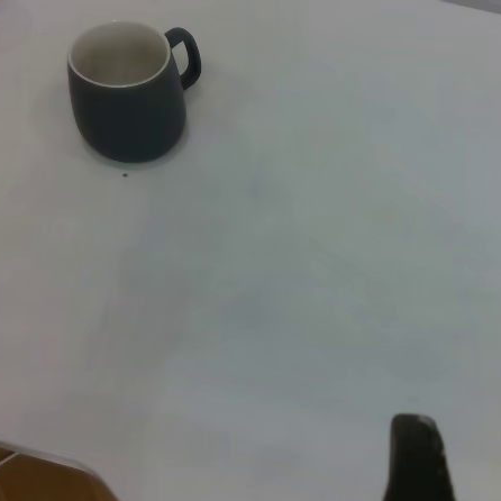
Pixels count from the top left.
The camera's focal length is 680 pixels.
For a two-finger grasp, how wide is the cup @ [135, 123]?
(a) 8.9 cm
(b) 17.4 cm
a
